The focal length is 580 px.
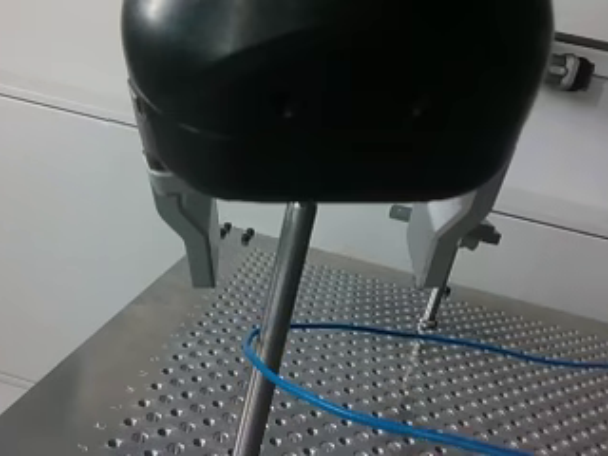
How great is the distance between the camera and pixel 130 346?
38.9 cm

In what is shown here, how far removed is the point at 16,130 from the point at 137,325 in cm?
96.5

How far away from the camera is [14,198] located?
124.9 cm

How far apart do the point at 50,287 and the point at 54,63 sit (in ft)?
1.840

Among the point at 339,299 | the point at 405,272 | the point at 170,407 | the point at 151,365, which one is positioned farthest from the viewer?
the point at 405,272

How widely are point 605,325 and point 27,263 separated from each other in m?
1.145

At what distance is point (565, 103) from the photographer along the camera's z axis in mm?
1306

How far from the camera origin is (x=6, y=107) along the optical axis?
1.196 meters

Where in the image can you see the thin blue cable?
(456, 342)

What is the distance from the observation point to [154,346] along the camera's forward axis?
397 mm

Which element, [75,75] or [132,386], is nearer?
[132,386]

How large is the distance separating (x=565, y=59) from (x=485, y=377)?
37.46 inches

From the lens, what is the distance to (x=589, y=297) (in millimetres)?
1142

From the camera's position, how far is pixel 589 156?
1.324 meters

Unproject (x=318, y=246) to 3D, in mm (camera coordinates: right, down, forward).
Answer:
(29, 37, 1184)

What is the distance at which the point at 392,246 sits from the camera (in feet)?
3.821

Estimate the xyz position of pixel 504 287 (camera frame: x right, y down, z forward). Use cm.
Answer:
(39.4, 11.8, 115.9)

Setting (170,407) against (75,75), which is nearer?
(170,407)
